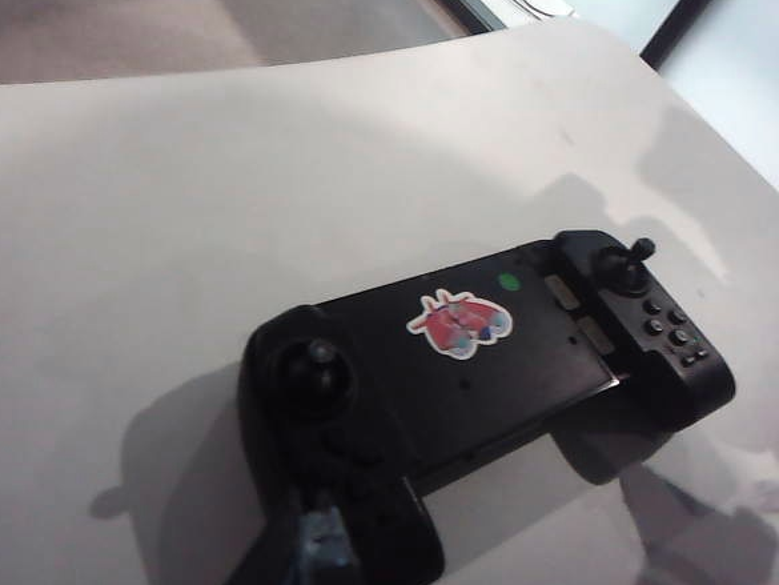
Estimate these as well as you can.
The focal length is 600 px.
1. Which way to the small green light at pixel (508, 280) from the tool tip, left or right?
Right.
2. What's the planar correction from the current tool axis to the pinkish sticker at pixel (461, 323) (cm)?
Right 5.0cm, then down 6.9cm.
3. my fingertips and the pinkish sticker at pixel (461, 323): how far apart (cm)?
17.8cm.
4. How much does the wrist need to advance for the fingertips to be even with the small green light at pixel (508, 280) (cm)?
18.9cm.
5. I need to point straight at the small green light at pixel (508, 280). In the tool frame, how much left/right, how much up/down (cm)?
Right 7.7cm, then down 6.5cm.
